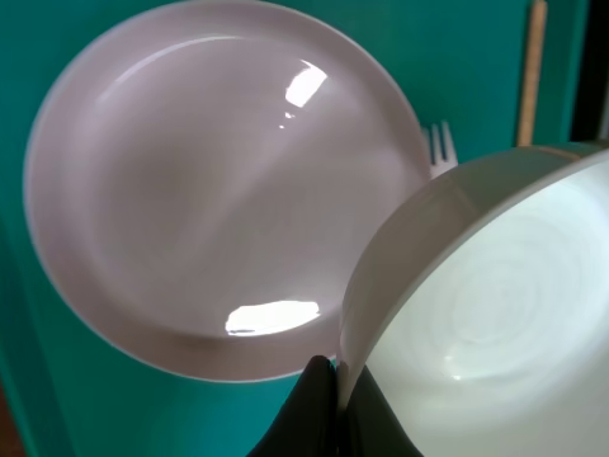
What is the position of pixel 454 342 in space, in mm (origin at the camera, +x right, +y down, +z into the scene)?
(48, 36, 127)

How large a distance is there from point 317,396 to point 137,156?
165mm

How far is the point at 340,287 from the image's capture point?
0.231m

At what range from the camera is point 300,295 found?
9.11 inches

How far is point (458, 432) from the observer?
126 millimetres

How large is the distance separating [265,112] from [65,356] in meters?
0.173

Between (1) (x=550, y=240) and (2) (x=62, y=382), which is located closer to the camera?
(1) (x=550, y=240)

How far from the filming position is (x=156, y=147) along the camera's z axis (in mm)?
201

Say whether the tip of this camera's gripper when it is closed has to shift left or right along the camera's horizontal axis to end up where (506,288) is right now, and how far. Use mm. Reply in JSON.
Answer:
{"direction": "right", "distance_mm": 55}

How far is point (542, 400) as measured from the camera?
128 mm

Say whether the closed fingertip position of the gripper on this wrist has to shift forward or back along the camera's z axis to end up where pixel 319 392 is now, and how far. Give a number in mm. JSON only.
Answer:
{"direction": "back", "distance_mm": 21}

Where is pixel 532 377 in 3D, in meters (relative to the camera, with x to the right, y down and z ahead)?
(0.075, 0.049, 0.130)

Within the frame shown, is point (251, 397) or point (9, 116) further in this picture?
point (251, 397)

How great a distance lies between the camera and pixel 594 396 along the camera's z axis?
121 mm

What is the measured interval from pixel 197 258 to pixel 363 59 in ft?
0.421

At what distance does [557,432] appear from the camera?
0.123 meters

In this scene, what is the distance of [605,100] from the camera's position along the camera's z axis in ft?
0.602

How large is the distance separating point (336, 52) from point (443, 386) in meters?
0.143

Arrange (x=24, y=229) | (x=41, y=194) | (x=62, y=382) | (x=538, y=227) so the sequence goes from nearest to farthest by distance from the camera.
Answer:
(x=538, y=227), (x=41, y=194), (x=24, y=229), (x=62, y=382)

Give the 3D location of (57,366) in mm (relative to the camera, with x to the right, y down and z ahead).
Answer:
(-136, 76, 238)

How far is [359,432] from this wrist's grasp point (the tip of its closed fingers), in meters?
0.035

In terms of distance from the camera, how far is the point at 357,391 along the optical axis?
7.3cm

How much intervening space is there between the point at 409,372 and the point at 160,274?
5.74 inches

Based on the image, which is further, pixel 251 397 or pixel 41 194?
pixel 251 397

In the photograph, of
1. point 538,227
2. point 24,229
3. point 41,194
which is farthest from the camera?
point 24,229

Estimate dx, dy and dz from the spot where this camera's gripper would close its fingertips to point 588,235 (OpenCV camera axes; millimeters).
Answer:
(74, -32, 15)

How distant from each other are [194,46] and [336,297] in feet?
0.473
